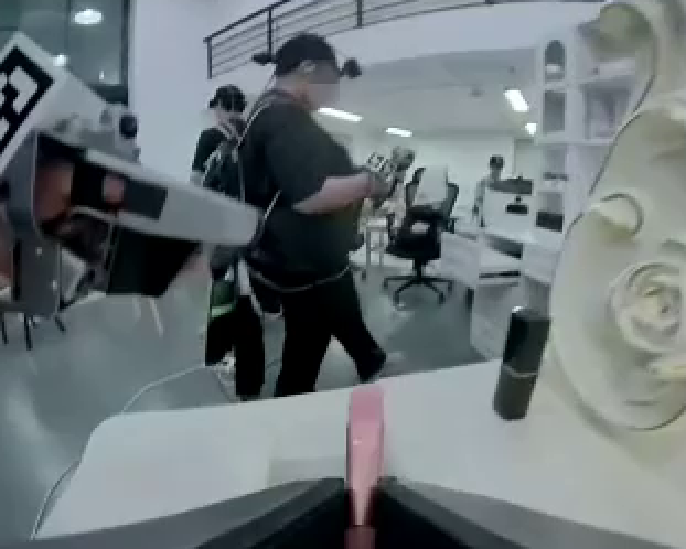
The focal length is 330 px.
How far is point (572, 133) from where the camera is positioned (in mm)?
1480

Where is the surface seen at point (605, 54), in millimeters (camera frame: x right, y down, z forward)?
(1272, -1152, 1263)

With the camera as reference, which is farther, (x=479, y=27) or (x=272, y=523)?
(x=479, y=27)

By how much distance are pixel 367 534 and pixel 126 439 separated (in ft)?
1.066

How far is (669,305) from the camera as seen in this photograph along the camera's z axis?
0.375 ft

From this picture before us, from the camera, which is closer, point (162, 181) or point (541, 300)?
point (162, 181)

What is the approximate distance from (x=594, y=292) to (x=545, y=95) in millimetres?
2008

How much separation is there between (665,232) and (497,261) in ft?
5.496

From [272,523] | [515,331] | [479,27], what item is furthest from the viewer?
[479,27]

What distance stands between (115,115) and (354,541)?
26.0cm

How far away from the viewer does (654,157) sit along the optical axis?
0.439ft

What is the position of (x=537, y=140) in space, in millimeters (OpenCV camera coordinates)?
(1083, -792, 1694)

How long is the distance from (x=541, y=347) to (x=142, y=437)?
0.373 meters

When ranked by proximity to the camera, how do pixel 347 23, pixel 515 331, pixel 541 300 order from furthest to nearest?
pixel 347 23 > pixel 541 300 > pixel 515 331

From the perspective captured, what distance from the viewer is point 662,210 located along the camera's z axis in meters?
0.134

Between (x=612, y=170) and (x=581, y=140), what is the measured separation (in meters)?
1.801

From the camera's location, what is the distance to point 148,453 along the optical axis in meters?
0.275

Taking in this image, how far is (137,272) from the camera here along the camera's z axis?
20.4 cm

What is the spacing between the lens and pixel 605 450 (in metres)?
0.153

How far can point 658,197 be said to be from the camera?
0.136 m

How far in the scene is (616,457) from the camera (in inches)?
5.75

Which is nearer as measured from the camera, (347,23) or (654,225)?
(654,225)

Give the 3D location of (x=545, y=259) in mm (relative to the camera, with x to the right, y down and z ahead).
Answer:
(896, -86, 1343)
